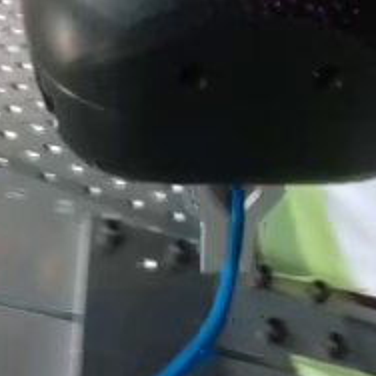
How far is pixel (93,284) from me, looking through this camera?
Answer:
Approximately 220 millimeters.
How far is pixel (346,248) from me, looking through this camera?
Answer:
Approximately 322 millimeters.
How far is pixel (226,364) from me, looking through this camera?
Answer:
Approximately 224 millimeters.
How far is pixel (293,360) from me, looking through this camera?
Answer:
Approximately 241 millimeters.
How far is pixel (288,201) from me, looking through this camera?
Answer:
Approximately 331 millimeters.
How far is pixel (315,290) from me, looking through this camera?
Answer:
Approximately 275 millimeters.
